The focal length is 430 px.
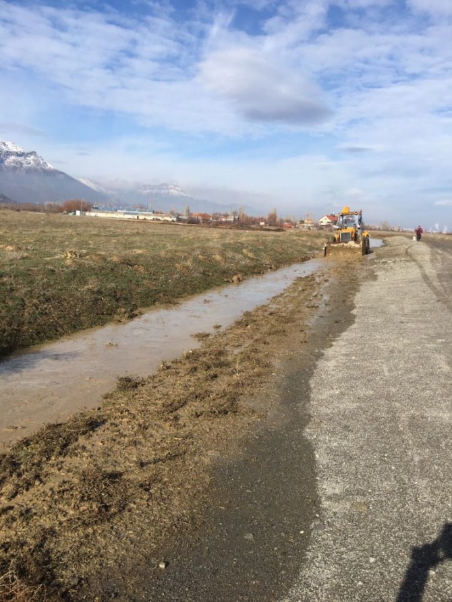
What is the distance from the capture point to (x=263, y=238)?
48.5 meters

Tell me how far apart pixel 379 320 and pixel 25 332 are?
10.1m

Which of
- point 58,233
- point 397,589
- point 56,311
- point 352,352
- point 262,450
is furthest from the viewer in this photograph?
point 58,233

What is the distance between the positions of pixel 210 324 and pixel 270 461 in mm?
8641

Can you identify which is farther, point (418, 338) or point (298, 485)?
point (418, 338)

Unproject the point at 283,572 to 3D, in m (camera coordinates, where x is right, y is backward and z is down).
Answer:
(0.48, -3.57, 2.27)

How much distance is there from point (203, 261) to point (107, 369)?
16.6m

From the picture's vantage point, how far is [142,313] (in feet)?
48.5

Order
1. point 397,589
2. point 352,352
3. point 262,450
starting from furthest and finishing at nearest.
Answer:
1. point 352,352
2. point 262,450
3. point 397,589

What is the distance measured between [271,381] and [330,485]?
3.34 metres

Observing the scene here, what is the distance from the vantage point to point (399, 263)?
3033cm

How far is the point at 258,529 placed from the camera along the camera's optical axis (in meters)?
4.07

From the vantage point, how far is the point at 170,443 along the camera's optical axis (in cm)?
571

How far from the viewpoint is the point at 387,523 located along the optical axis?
161 inches

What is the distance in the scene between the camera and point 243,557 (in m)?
3.74

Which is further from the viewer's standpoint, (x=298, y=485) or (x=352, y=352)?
(x=352, y=352)

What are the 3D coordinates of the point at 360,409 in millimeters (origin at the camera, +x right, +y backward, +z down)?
(2095, -6641, 1691)

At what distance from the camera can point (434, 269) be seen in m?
26.0

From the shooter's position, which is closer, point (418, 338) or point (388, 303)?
point (418, 338)

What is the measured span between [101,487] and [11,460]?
59.2 inches

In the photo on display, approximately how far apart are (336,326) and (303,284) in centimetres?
1071

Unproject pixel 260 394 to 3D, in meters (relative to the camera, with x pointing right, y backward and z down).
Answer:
(0.59, -7.39, 1.62)

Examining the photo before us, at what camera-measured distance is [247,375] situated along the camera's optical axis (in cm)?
830
